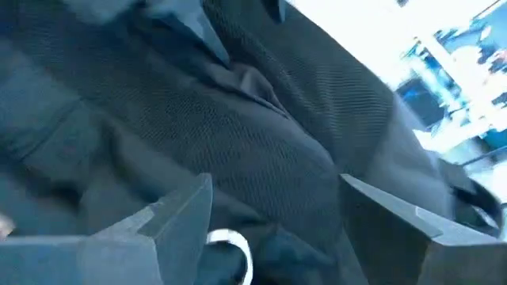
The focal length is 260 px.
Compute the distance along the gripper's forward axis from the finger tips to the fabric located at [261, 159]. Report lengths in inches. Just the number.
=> 2.8
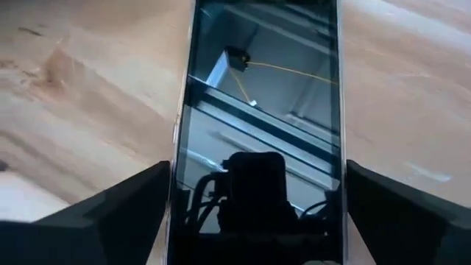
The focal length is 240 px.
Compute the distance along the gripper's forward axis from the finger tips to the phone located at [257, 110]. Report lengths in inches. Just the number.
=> 0.8
